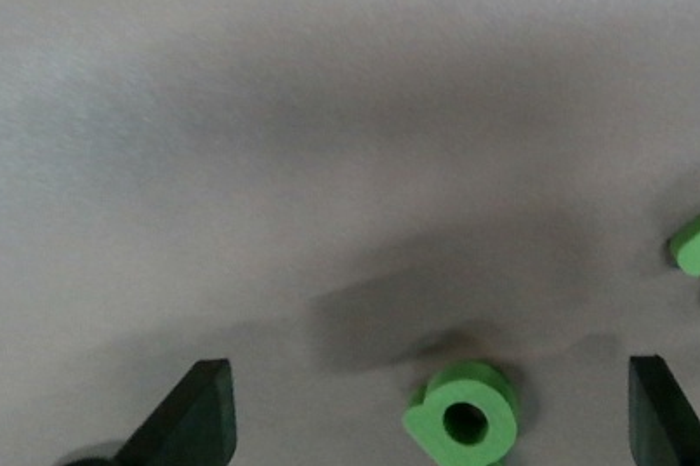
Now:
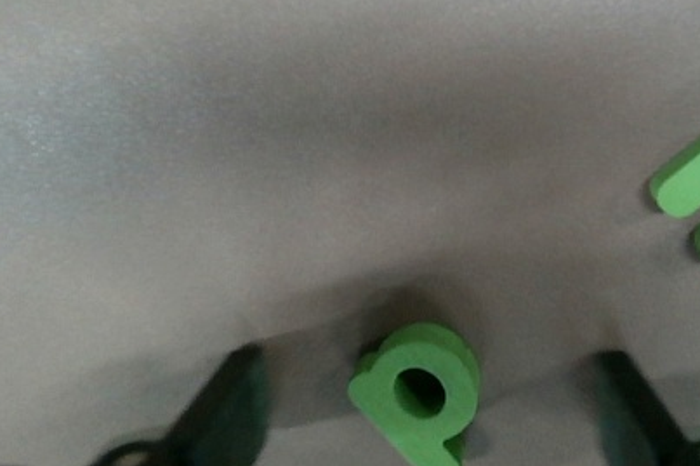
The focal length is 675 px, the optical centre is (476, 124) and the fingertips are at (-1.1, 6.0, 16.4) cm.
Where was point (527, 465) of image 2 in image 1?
out of view
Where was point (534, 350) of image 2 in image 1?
[566, 383]
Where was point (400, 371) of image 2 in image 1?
[449, 404]
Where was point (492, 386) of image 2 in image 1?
[529, 416]
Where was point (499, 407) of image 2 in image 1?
[534, 434]
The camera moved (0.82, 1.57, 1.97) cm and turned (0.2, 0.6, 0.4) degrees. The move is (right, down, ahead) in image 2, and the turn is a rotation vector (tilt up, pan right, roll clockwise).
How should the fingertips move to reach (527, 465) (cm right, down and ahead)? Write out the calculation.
In image 1: out of view, so can't triangulate
Depth ≈ 15.0 cm
Right of the camera = (x - centre x) × depth / focal length = (527 - 476) × 15.0 / 675 = 1.1 cm
Down from the camera = (y - centre y) × depth / focal length = (465 - 124) × 15.0 / 675 = 7.6 cm
From the fingertips = (right, down, depth) - fingertips = (1.1, 7.6, 15.0) - (-1.1, 6.0, 16.4) = (2.2, 1.6, -1.4) cm
Would the fingertips close on that exact spot? maybe
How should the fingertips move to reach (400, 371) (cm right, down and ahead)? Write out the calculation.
In image 1: (449, 404)
Lens distortion: small
Corrected for the turn = (449, 404) rotated by (-0.2, -0.6, -0.4) degrees = (444, 407)
Parallax in x = 444 - 400 = 44 px
Pixels from centre = 444 - 476 = -32 px
Depth = (focal length × move right - pixels from centre × move ahead) / parallax = (675 × 0.82 - (-32) × 1.97) / 44 = (553.5 - (-63.04)) / 44 = 616.54 / 44 = 14.0 cm
Right of the camera = (x - centre x) × depth / focal length = (400 - 476) × 14.0 / 675 = -1.6 cm
Down from the camera = (y - centre y) × depth / focal length = (371 - 124) × 14.0 / 675 = 5.1 cm
From the fingertips = (right, down, depth) - fingertips = (-1.6, 5.1, 14.0) - (-1.1, 6.0, 16.4) = (-0.5, -0.9, -2.4) cm
Would the fingertips close on that exact spot? maybe
